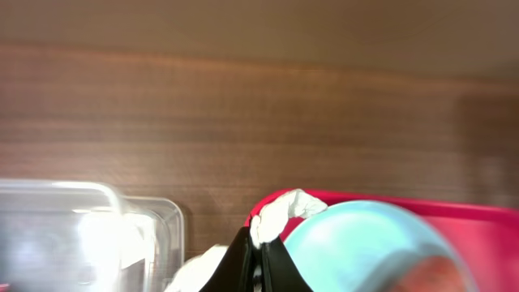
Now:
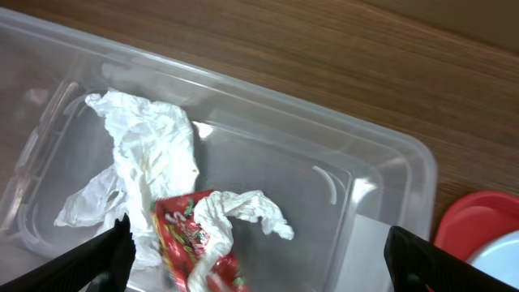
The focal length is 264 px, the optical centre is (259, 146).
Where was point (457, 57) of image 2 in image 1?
[238, 84]
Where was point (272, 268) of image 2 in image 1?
out of view
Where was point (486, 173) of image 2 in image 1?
[283, 177]
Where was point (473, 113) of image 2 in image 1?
[261, 127]
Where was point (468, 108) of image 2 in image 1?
[256, 124]
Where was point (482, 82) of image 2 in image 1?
[263, 98]
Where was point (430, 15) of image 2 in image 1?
[205, 55]
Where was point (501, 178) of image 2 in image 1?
[296, 177]
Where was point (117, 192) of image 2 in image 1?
out of view
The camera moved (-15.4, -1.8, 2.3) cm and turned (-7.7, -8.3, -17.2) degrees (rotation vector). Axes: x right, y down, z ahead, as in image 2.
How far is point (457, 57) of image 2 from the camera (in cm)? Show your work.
Match in image 1: (238, 84)
Lens distortion: small
Corrected for the turn = (238, 84) rotated by (7.7, 8.3, 17.2) degrees = (301, 47)
Shift in x = 301 - 457 = -156 px
Pixels from centre = 301 - 259 = 42 px
Depth = (focal length * move right - pixels from centre * move ahead) / shift = (264 * (-15.4) - 42 * 2.3) / (-156) = (-4065.6 - 96.6) / (-156) = -4162.2 / (-156) = 26.7 cm
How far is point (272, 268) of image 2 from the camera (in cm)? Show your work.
Match in image 1: out of view, so can't triangulate
Estimated depth ~ 23.0 cm
